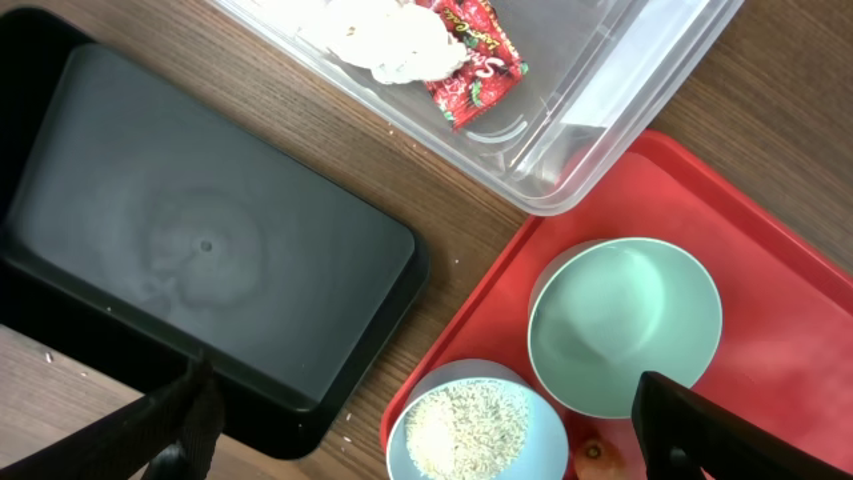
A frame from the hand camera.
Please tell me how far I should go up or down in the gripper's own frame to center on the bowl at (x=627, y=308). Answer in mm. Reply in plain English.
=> The TCP, moving up or down in the end effector's frame to center on the bowl at (x=627, y=308), needs to go 107 mm down.
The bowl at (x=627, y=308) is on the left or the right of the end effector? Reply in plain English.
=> With the gripper as reference, the bowl at (x=627, y=308) sits to the right.
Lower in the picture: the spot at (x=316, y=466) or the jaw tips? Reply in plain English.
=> In the picture, the spot at (x=316, y=466) appears lower than the jaw tips.
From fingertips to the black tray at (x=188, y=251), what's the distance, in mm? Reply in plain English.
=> Distance from the claw tips to the black tray at (x=188, y=251) is estimated at 261 mm.
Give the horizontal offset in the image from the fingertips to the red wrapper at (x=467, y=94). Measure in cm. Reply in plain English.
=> Measured left/right from the fingertips, the red wrapper at (x=467, y=94) sits 2.4 cm right.
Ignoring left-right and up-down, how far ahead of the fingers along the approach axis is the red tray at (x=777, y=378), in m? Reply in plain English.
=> In the pointing direction, the distance still to close between the jaws and the red tray at (x=777, y=378) is 0.177 m.
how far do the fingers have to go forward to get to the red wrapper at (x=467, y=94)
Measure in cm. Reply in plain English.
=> The forward distance from the fingertips along the gripper's axis to the red wrapper at (x=467, y=94) is 20.0 cm.
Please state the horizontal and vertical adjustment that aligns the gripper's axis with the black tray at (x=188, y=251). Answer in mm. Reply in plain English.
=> In the gripper frame, pointing the fingers straight at the black tray at (x=188, y=251) calls for a shift of 164 mm left and 64 mm down.
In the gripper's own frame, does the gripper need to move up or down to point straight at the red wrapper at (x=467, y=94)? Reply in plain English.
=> In the end effector's frame, pointing straight at the red wrapper at (x=467, y=94) requires the gripper to move up.
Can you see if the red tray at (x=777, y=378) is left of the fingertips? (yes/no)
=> No.
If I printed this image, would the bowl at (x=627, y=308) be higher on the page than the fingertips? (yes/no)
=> Yes.
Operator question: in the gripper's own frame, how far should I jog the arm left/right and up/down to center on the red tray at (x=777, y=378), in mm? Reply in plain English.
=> Aligning the claw with the red tray at (x=777, y=378) in the end effector's frame takes 267 mm right and 164 mm down.
